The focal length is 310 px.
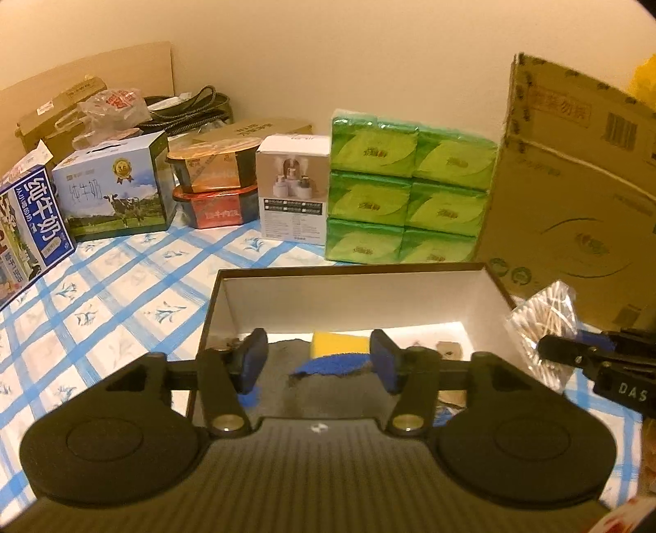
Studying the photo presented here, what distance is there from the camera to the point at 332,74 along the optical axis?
0.958 metres

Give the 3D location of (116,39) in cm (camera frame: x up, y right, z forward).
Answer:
(106.8, -98.3, 93.8)

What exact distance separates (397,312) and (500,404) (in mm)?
348

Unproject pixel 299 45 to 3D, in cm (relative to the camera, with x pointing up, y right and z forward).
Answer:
(80.4, -7.2, 94.2)

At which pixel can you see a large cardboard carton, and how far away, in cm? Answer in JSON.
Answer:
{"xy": [574, 197], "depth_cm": 32.7}

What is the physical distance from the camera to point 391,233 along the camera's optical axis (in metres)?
0.502

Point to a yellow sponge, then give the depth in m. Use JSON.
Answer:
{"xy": [336, 342], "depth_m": 0.339}

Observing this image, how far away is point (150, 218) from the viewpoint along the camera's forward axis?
0.599 m

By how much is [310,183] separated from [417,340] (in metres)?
0.308

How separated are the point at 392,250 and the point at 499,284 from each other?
213 mm

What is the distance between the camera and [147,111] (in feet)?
3.012

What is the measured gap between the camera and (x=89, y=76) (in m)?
0.853

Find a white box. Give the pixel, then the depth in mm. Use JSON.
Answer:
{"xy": [293, 189], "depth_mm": 526}

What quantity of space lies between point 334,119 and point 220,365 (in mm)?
418

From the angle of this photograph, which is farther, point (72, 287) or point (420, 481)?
point (72, 287)

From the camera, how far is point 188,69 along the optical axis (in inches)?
49.17

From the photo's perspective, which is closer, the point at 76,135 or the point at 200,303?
the point at 200,303

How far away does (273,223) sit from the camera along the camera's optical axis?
1.890 ft

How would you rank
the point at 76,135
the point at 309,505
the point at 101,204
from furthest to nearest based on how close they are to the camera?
the point at 76,135
the point at 101,204
the point at 309,505

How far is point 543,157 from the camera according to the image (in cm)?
33.3
